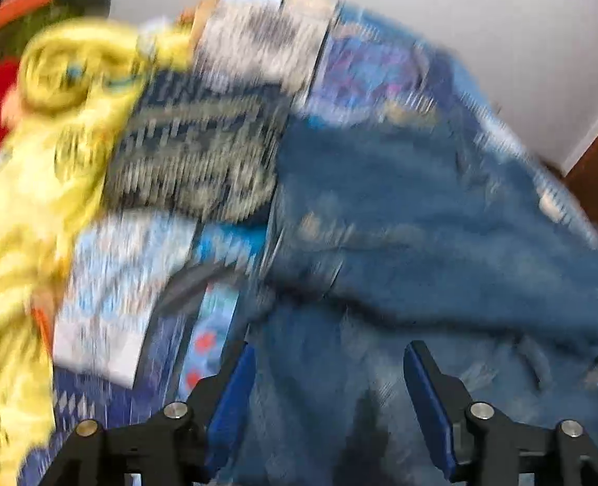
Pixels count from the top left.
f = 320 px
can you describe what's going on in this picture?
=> a two-fingered gripper is reaching over a patchwork-looking surface. there's a lot of dark blue fabric laid across it, and some bright fabric bunched up along the left side. a plain pale wall shows at the top right.
Relative to the camera, is the spot at pixel (180, 379) farther off than the point @ (413, 223)?
=> No
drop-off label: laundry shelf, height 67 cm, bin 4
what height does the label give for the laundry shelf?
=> the label gives a height of 67 cm.
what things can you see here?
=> dark blue fabric, patchwork cloth, yellow fabric, gripper fingers, pale wall
Identify whichever of the spot at pixel (524, 69) and the spot at pixel (329, 150) lies farther from the camera. Reply in plain English.
=> The spot at pixel (524, 69).
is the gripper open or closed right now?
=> the gripper is open, with its two fingers spread apart.
Relative to the camera, is the patchwork bedspread @ (131, 286) nearer than the spot at pixel (161, 76)?
=> Yes
